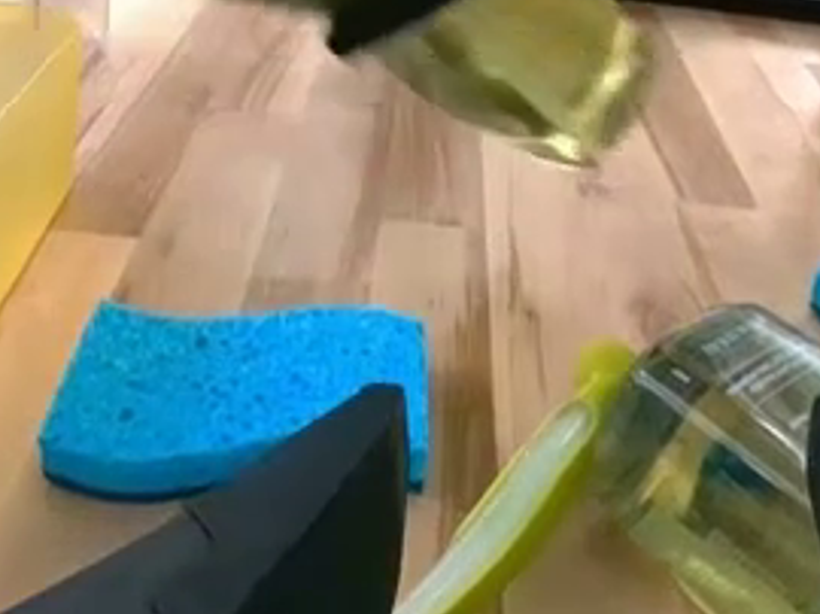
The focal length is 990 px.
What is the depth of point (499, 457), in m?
0.327
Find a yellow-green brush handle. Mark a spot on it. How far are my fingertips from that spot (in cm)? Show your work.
Where the fingertips would meet: at (629, 443), depth ≈ 11.0 cm
Yellow-green brush handle: at (505, 512), depth ≈ 28.3 cm
Forward = object depth - fingertip depth = 28.3 - 11.0 = 17.3 cm
Right of the fingertips ≈ -1.9 cm
Down from the fingertips ≈ 5.0 cm
Straight-line distance = √(forward² + right² + down²) = √(17.3² + (-1.9)² + 5.0²) = 18.1 cm
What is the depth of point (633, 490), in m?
0.293
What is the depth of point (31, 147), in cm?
35.5
